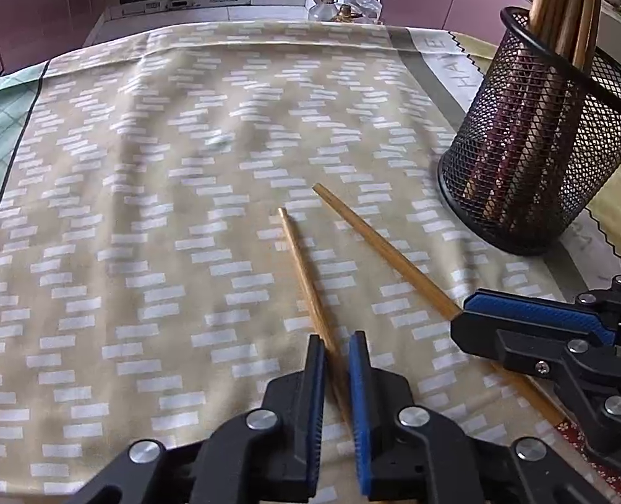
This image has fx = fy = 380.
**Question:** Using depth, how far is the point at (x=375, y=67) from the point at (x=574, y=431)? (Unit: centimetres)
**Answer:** Approximately 26.1 cm

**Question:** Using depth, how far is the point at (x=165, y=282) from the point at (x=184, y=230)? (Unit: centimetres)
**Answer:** Approximately 2.6 cm

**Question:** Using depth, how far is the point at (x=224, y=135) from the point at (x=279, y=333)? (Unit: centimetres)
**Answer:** Approximately 10.9 cm

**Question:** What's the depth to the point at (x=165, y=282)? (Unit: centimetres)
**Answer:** Approximately 14.0 cm

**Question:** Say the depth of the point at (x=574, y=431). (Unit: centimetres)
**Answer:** Approximately 12.0 cm

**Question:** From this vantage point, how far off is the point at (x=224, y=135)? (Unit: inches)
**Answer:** Approximately 7.4 in

